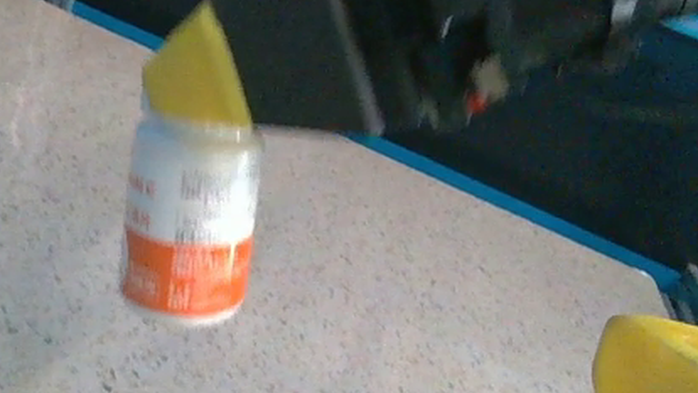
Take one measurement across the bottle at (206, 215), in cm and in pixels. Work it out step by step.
Physical size ≈ 4.1 cm
Endpoints: (126, 207), (254, 221)
Size in pixels = sqrt((254 - 126)^2 + (221 - 207)^2) = 129 px
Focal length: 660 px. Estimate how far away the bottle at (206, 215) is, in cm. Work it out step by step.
Distance from the camera = focal length * physical size / size in pixels = 660 * 4.1 / 129 = 21.0 cm
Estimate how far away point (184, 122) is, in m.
0.187
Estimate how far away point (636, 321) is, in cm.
8.5
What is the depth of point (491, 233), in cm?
55.2
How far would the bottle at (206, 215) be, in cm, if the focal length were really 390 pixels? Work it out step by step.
Distance from the camera = focal length * physical size / size in pixels = 390 * 4.1 / 129 = 12.4 cm
